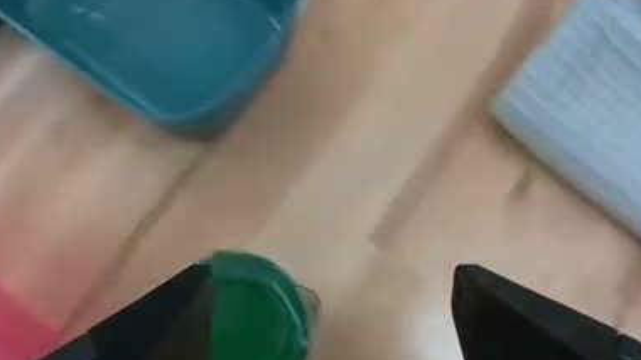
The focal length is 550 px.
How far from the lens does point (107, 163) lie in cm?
27.4

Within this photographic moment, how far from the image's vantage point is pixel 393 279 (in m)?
0.265

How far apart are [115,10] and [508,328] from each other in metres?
0.273

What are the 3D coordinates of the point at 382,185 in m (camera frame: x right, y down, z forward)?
(0.030, 0.003, 0.276)

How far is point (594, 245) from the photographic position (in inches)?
10.70

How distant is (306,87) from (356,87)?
0.026 m

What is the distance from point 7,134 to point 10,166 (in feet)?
0.059

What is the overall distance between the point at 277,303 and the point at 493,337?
78 mm

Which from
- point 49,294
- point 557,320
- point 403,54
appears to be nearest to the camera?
point 557,320

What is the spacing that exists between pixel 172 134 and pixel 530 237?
186 mm

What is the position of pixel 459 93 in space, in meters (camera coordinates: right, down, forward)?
(0.072, -0.044, 0.290)

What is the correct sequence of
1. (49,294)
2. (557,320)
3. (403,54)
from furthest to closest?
(403,54), (49,294), (557,320)

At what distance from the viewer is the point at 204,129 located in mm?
251

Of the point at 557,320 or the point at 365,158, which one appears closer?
the point at 557,320

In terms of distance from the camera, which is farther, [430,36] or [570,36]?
[430,36]

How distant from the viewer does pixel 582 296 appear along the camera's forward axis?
266mm

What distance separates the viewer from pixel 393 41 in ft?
0.971

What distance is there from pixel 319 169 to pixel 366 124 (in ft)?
0.113

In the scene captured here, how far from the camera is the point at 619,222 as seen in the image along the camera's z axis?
0.882 feet

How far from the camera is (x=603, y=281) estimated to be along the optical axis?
26.8 centimetres

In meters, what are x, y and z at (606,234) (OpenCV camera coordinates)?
(0.138, 0.026, 0.273)

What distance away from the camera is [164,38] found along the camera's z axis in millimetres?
288

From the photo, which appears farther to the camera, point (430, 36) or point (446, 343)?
point (430, 36)
